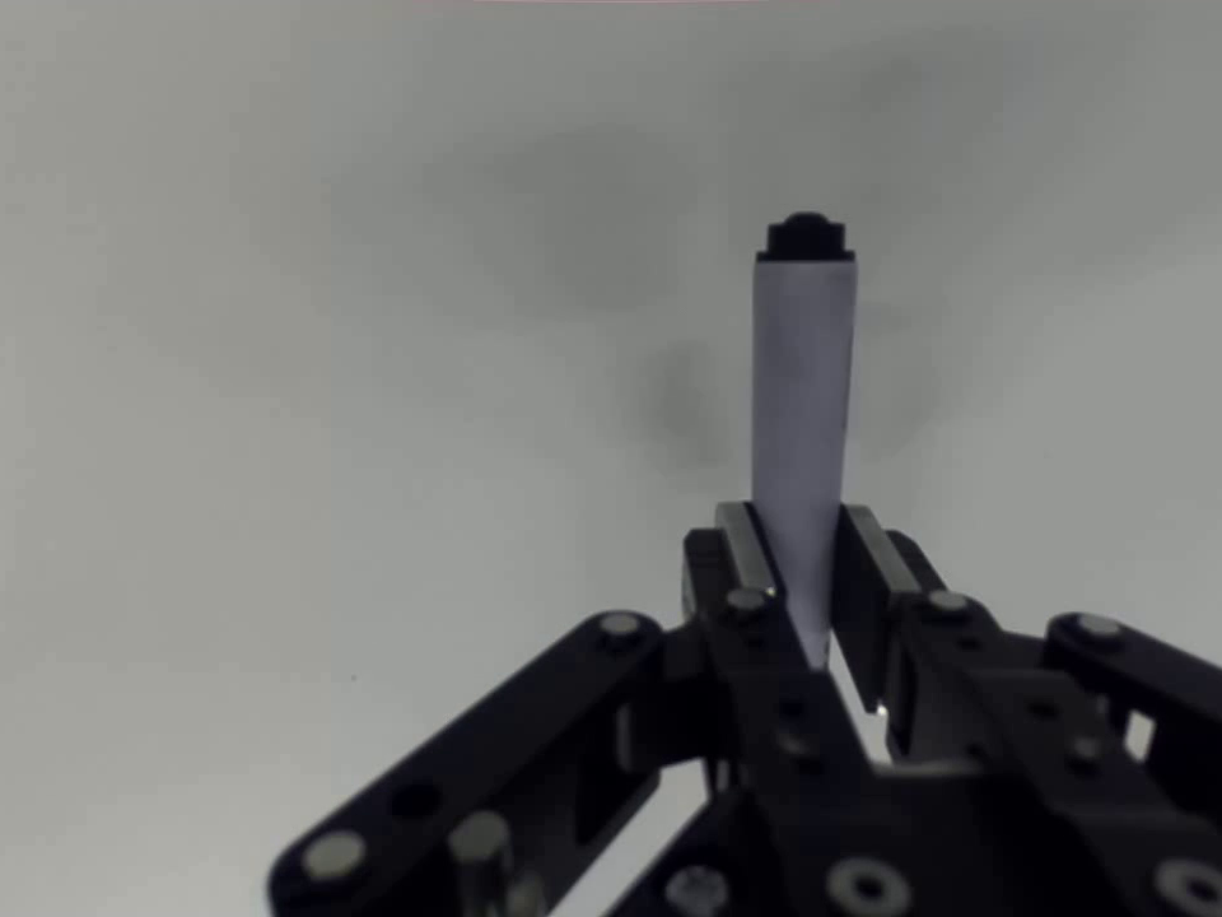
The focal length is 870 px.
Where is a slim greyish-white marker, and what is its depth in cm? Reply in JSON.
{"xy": [803, 265], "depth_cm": 14.1}
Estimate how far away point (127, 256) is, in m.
0.181
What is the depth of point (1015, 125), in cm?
16.9
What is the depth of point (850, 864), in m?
0.073
